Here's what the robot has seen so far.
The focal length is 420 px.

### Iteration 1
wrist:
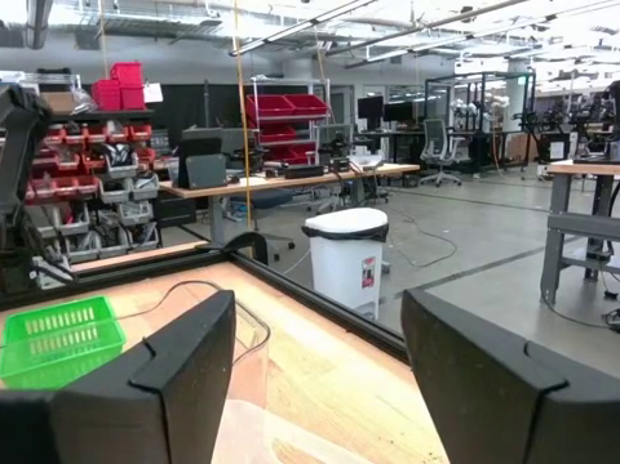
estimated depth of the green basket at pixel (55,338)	49 cm
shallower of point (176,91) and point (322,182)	point (322,182)

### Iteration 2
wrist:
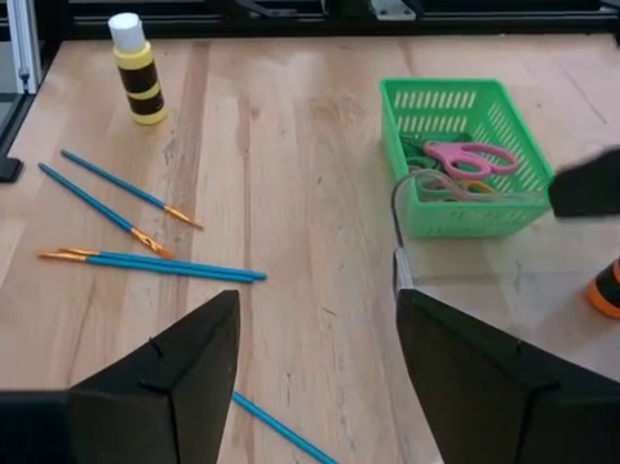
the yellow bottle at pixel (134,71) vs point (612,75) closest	the yellow bottle at pixel (134,71)
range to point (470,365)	7 cm

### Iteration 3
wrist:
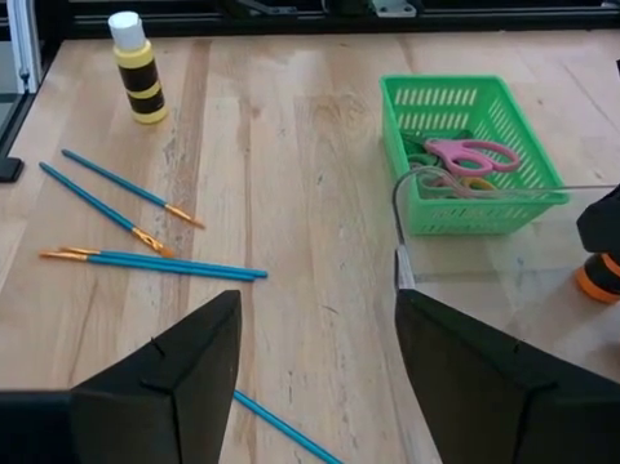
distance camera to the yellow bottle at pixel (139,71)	37 cm

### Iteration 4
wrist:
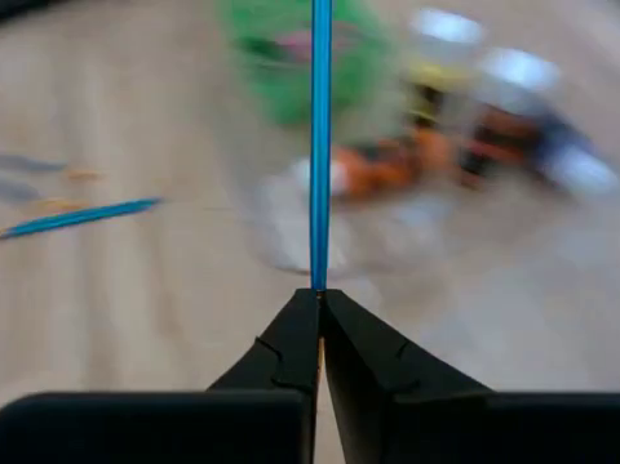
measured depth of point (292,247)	32 cm
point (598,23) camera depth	40 cm
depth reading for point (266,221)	33 cm
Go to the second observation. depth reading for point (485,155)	36 cm
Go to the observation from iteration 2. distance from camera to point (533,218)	32 cm
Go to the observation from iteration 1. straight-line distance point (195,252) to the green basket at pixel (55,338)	37 cm
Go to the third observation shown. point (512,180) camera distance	36 cm
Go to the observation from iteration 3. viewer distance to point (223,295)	10 cm
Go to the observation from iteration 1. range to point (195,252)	84 cm
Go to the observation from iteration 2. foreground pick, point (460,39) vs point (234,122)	point (234,122)
